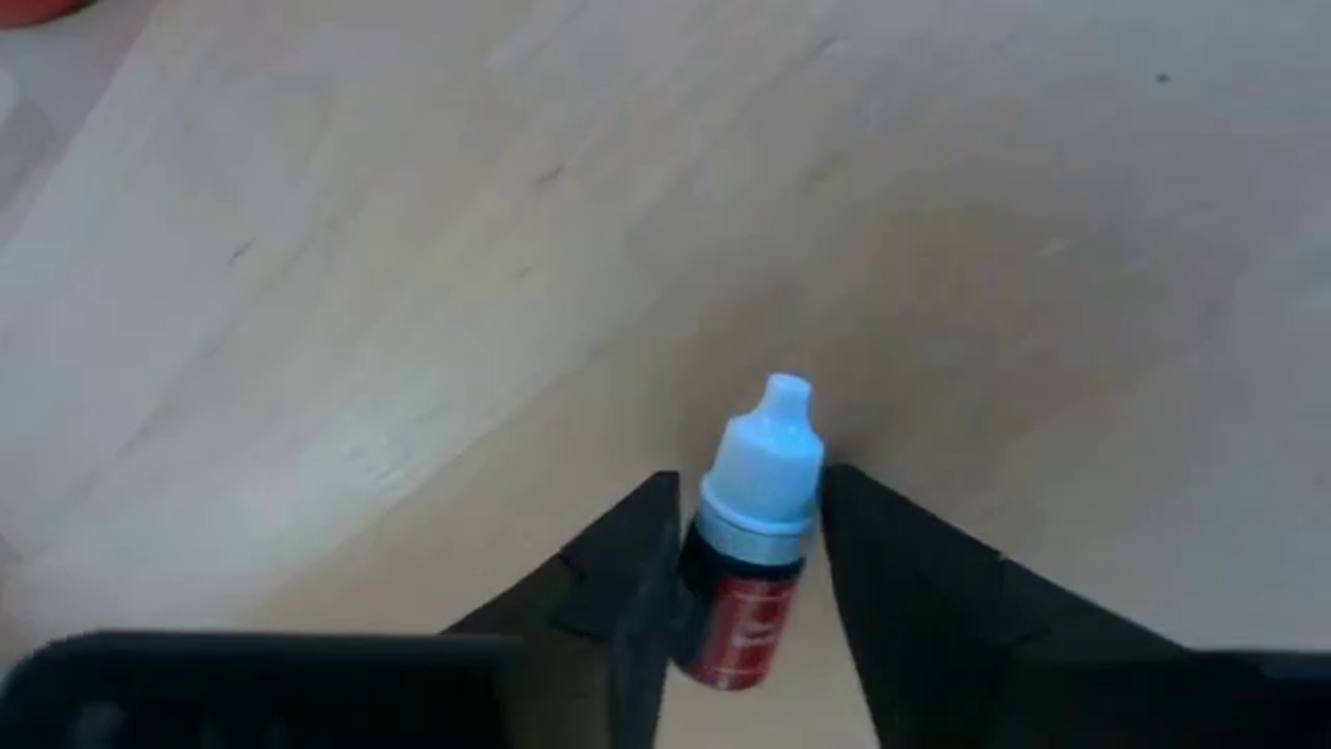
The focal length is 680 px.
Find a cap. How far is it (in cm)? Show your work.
Position in the image: (760, 481)
Edges: (752, 530), (777, 374)
Size in pixels = √((777 − 752)² + (530 − 374)²) = 158 px
Actual size ≈ 2.4 cm
Depth = focal length × actual size / size in pixels = 680 × 2.4 / 158 = 10.3 cm
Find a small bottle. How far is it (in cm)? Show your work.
Position in the image: (741, 558)
Edges: (706, 682), (794, 376)
Size in pixels = √((794 − 706)² + (682 − 376)²) = 318 px
Actual size ≈ 4.7 cm
Depth = focal length × actual size / size in pixels = 680 × 4.7 / 318 = 10.1 cm
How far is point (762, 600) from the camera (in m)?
0.098
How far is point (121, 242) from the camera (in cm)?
14.1
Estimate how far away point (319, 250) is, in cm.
12.8
